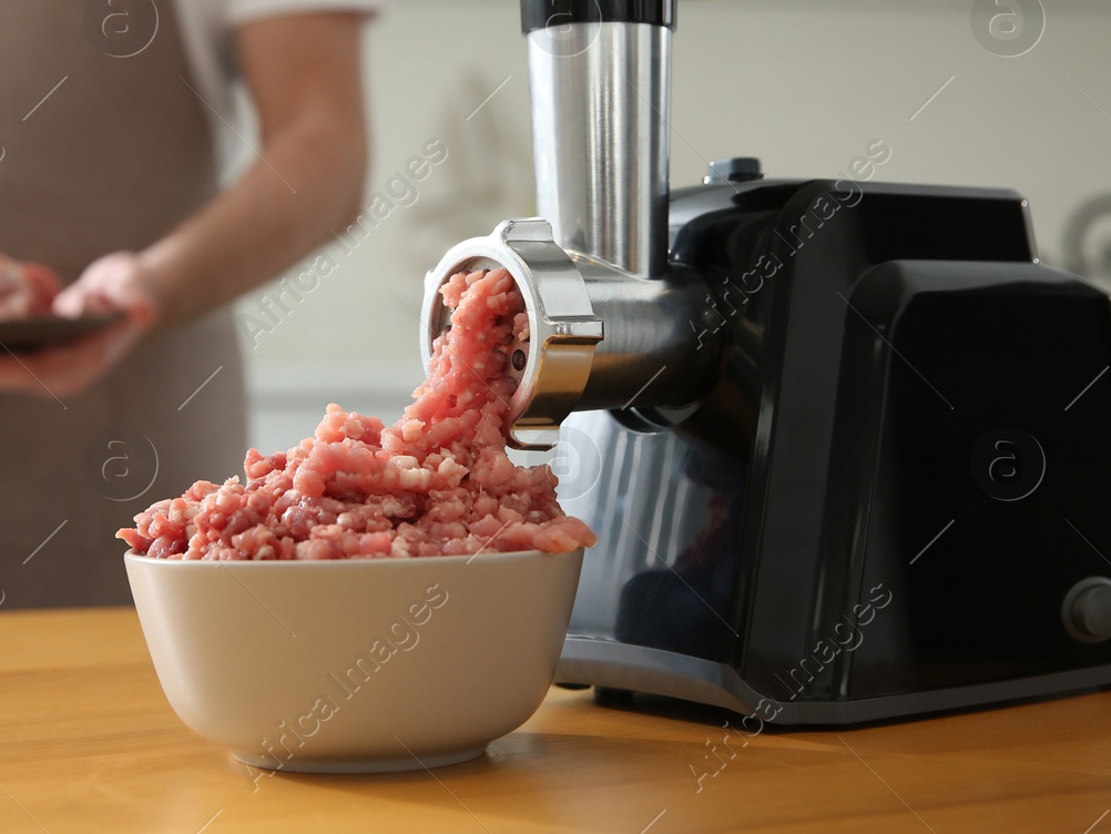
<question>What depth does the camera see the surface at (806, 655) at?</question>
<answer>Its depth is about 880 mm.</answer>
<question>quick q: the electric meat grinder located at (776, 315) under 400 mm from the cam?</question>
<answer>Nope.</answer>
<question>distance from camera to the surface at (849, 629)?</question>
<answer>It's about 886 mm away.</answer>
